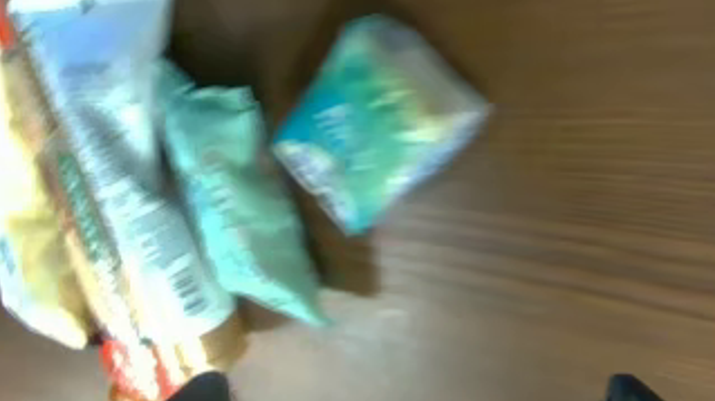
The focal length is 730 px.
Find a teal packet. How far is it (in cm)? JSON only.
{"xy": [384, 117], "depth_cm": 25.0}
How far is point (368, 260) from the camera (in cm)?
33.4
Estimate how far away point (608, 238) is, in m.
0.25
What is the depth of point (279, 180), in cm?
33.7
